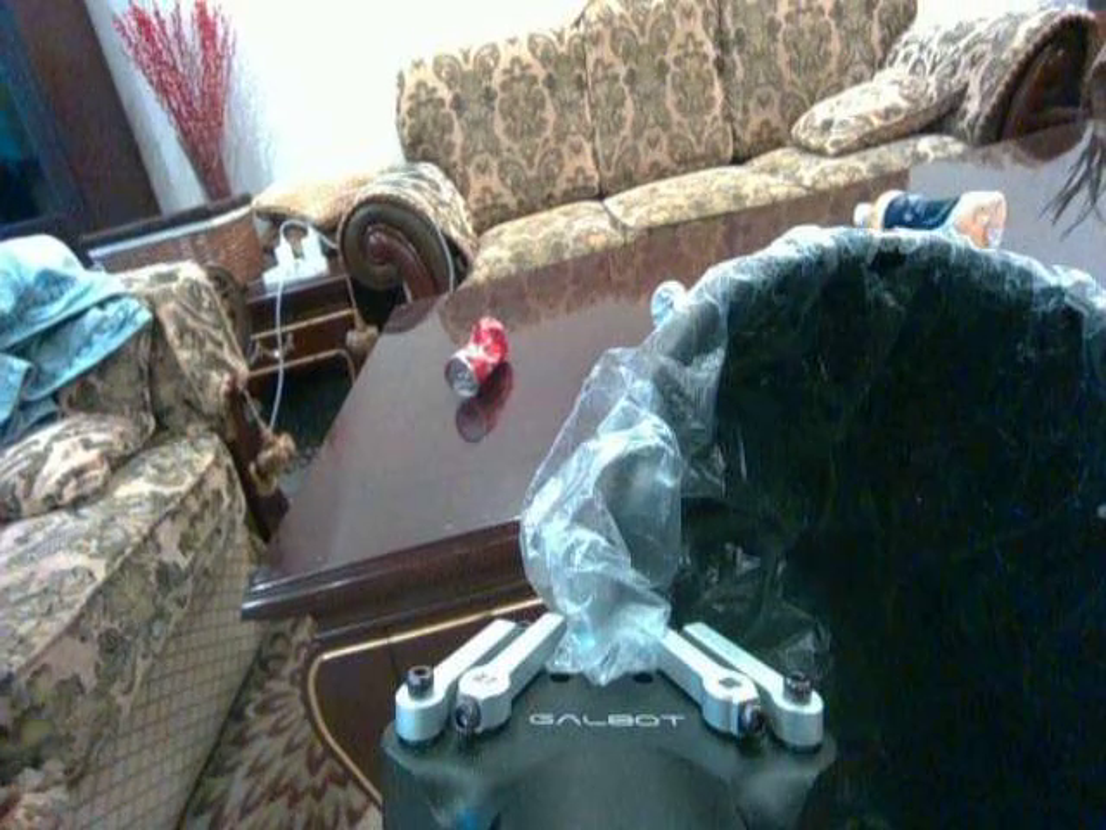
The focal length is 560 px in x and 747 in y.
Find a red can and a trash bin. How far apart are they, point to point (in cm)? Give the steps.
Red can: at (470, 367), depth: about 77.4 cm
Trash bin: at (842, 467), depth: about 21.2 cm
Difference in the image plane: about 24.1 cm
Depth difference = 77.4 - 21.2 = 56.2 cm
Distance = sqrt(difference in the image plane^2 + depth difference^2) = sqrt(24.1^2 + 56.2^2) = 61.1 cm
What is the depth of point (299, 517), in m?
0.648
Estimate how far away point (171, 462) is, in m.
1.028
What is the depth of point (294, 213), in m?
1.924
